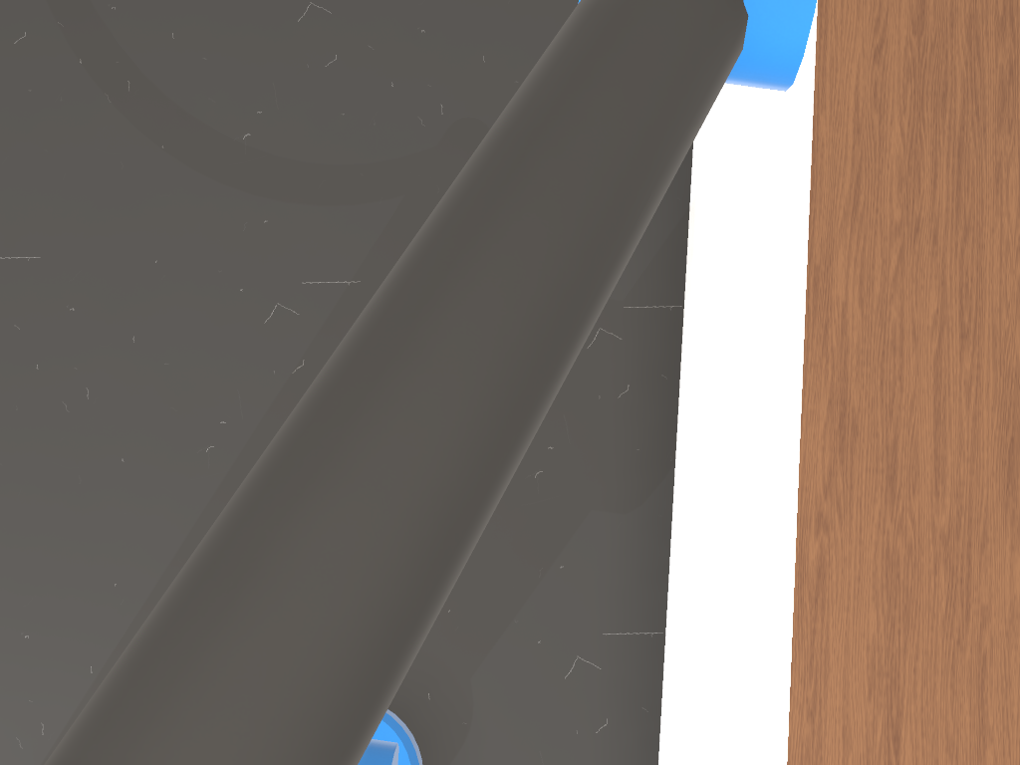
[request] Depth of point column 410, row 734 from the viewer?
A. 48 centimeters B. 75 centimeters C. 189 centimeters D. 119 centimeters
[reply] B
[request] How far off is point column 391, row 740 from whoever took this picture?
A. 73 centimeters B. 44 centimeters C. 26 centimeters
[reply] A
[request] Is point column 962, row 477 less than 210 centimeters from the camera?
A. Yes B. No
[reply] A
